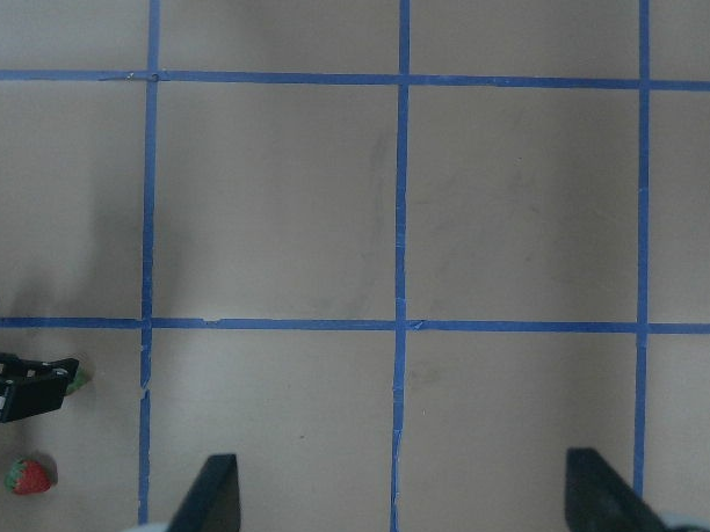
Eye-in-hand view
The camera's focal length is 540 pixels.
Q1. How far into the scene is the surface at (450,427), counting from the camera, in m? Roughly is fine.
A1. About 0.52 m.

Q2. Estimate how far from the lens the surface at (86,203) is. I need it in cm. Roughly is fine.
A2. Its depth is about 52 cm.

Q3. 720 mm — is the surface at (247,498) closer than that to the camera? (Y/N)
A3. Y.

